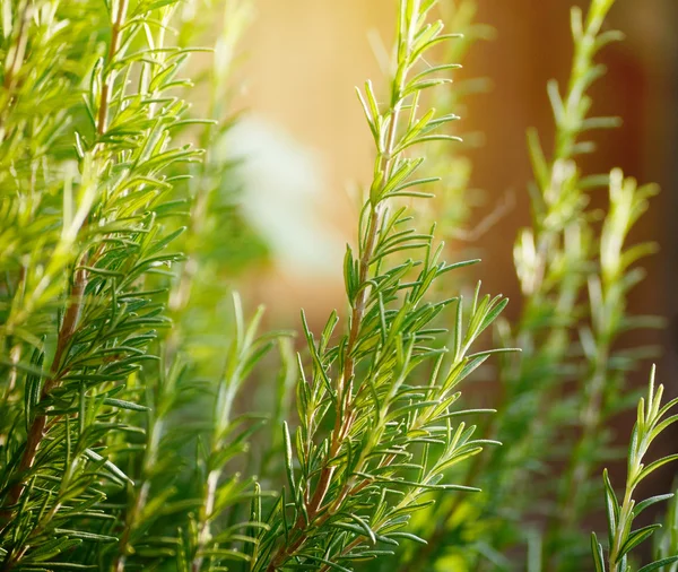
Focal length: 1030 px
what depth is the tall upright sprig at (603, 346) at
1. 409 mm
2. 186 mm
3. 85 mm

1. 409 mm

